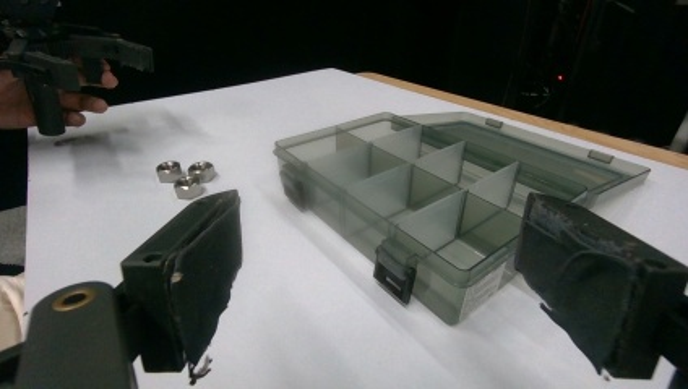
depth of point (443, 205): 21.7 centimeters
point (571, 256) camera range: 7.0 centimeters
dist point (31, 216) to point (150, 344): 30.2 centimeters
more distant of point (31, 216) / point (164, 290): Point (31, 216)
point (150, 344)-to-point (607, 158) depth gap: 26.7 centimeters
